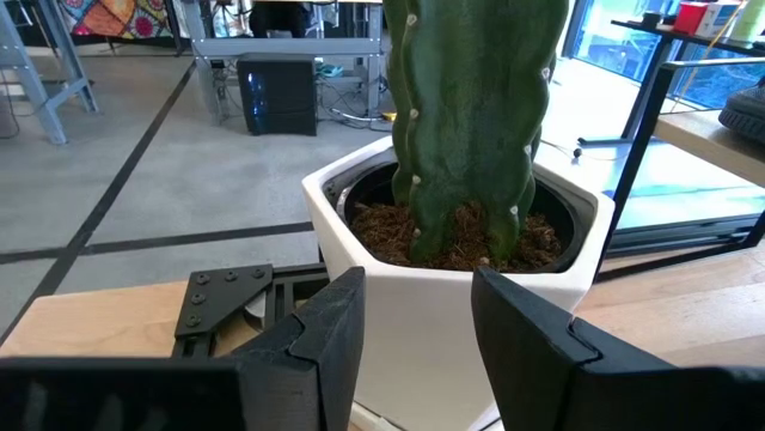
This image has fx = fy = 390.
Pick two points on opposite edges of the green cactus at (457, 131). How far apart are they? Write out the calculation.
Real span ≈ 5.5 cm
Endpoints: (393, 131), (539, 131)
Span in pixels = 539 − 393 = 146 px
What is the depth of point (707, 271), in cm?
37.1
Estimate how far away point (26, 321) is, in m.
0.289
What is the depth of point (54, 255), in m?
1.559
